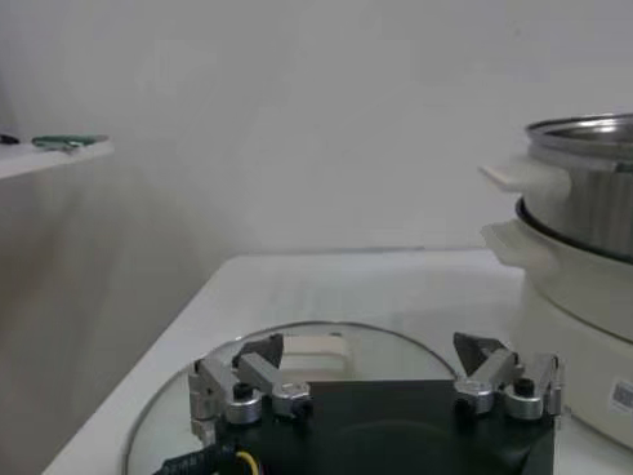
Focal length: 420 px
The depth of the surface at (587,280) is 27.9 cm.
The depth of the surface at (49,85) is 69.9 cm.
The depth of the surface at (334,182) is 68.3 cm.
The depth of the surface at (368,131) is 65.1 cm.
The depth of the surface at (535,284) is 33.6 cm.
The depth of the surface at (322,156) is 67.3 cm.
